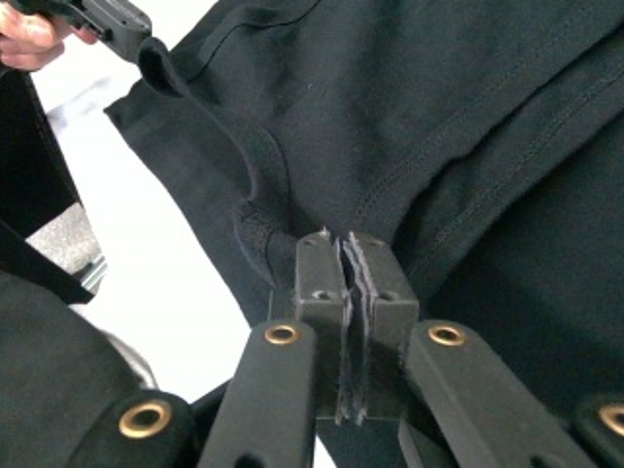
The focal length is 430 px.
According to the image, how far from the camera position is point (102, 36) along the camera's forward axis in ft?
0.79

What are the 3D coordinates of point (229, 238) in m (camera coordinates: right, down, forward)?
(-0.041, 0.002, 0.206)

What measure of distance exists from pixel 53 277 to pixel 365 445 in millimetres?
472

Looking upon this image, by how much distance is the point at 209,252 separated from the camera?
209mm

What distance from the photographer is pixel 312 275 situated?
87 millimetres

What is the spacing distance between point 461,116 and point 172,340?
0.16 metres

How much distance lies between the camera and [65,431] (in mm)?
227

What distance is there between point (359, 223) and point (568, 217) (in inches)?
2.77

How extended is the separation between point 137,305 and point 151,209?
2.40 inches

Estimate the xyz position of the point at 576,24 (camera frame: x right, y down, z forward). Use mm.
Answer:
(103, -82, 168)

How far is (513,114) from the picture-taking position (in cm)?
16.7

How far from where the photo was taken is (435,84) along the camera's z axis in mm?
191

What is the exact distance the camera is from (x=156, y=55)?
0.786 feet

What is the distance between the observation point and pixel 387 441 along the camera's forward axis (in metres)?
0.12

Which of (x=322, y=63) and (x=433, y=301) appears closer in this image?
(x=433, y=301)

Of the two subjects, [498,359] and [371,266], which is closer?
[498,359]

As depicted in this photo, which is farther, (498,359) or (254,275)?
(254,275)

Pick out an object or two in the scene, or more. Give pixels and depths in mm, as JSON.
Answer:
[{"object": "garment", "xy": [515, 147], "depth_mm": 158}]
